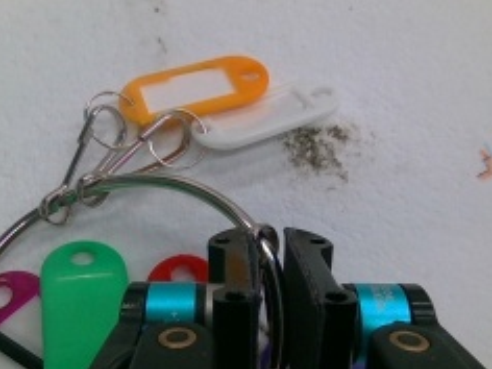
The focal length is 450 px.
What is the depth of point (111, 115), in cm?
14.3
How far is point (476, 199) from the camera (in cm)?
14.1
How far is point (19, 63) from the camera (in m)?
0.15
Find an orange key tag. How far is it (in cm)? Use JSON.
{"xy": [209, 86], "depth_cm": 13.6}
